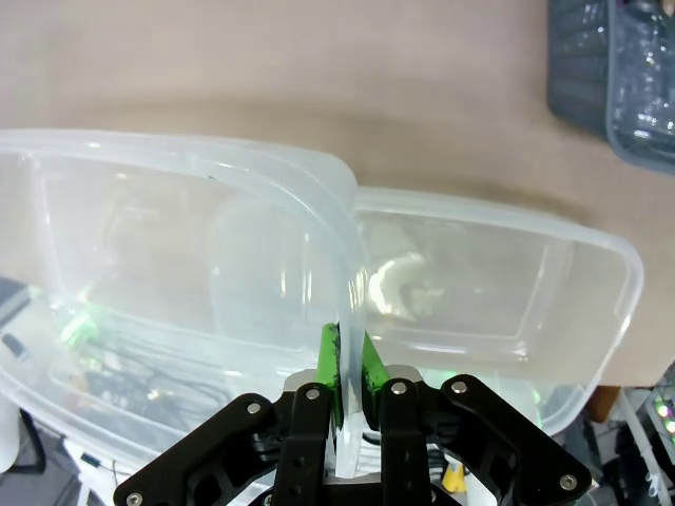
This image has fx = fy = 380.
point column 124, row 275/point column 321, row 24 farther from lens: Point column 124, row 275.
